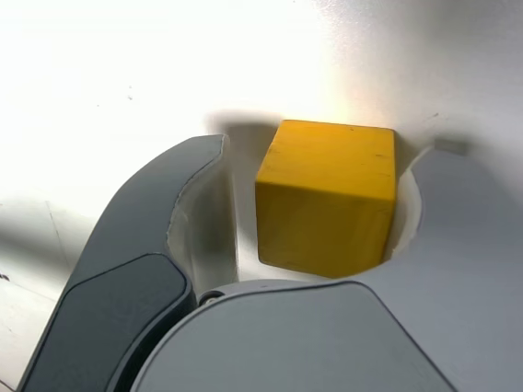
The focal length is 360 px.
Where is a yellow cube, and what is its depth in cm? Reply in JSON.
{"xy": [327, 194], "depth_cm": 10.1}
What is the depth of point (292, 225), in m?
0.111
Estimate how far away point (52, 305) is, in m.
0.341
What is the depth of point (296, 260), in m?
0.119
